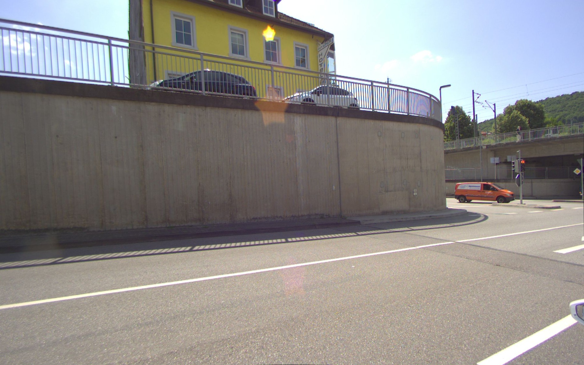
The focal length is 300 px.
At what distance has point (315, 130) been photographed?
37.4 feet

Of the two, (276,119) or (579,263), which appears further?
(276,119)

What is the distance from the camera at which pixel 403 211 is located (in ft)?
45.5

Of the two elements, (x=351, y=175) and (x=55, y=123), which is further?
(x=351, y=175)

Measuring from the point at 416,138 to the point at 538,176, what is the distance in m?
29.9

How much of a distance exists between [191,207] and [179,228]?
922mm

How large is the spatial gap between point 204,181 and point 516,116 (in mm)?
73853

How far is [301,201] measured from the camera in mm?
11098

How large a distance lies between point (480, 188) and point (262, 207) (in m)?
25.5

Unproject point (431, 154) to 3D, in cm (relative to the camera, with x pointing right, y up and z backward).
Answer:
(724, 156, -1579)

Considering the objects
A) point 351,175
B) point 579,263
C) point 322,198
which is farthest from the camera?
point 351,175

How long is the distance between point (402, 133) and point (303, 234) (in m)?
8.27

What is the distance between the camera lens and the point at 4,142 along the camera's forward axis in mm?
6930

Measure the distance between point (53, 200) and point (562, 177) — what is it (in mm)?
45704

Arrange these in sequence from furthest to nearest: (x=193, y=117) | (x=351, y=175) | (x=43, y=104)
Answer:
(x=351, y=175), (x=193, y=117), (x=43, y=104)

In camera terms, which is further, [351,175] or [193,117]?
[351,175]

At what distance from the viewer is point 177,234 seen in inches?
307

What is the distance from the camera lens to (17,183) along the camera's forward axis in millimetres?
7025

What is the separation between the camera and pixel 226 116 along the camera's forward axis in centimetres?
960

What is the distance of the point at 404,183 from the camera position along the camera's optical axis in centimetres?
1421

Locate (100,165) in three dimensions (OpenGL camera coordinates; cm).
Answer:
(-510, 47, -789)

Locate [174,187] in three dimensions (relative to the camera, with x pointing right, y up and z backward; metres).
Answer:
(-3.54, -0.08, -8.82)

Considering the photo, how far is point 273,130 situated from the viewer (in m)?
10.5
